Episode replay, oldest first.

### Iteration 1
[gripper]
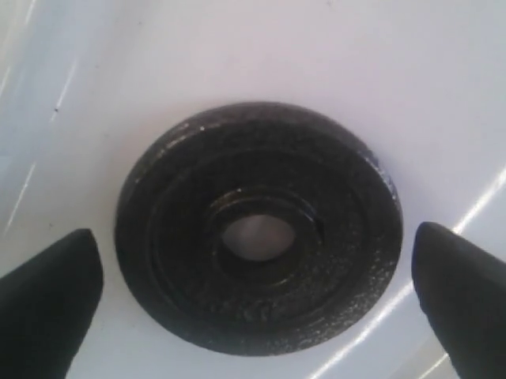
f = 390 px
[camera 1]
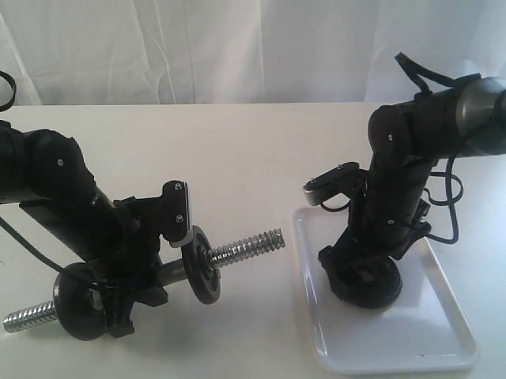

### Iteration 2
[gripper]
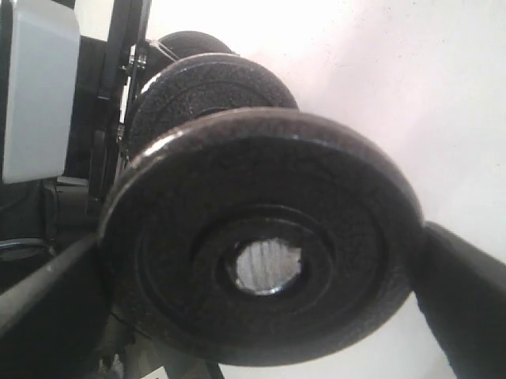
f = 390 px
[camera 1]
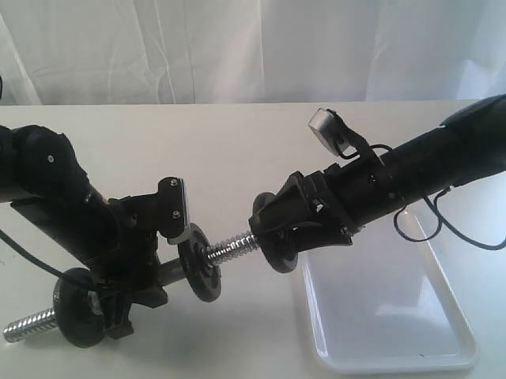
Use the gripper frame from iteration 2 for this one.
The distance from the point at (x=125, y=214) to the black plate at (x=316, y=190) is 1.8 in.
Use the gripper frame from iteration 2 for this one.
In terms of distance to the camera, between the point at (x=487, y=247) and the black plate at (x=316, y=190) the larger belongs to the point at (x=487, y=247).
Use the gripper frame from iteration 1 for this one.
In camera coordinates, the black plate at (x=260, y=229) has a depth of 5.3 in.
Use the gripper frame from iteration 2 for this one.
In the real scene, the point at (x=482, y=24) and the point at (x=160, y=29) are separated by 18.0 in, point to point.
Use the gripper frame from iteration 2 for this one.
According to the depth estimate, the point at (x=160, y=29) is 22.4 in from the camera.
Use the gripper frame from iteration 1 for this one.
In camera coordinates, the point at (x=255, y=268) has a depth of 5.3 in.
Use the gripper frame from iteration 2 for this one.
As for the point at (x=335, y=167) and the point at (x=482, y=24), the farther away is the point at (x=482, y=24).
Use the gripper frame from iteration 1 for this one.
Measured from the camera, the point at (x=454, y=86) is 5.1 in away.
